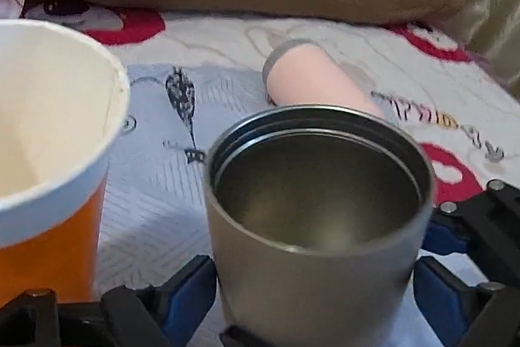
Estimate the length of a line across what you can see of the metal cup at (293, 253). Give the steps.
Physical span: about 8.6 cm
Opposite edges: (260, 338), (350, 110)
Span in pixels = sqrt((350 - 260)^2 + (338 - 110)^2) = 245 px
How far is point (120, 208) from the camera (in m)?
0.25
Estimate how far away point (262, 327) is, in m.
0.14
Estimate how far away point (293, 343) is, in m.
0.14
